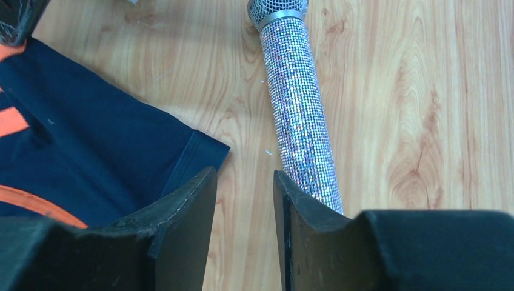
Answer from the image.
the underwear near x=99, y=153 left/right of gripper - left
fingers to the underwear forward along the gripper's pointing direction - 0.036 m
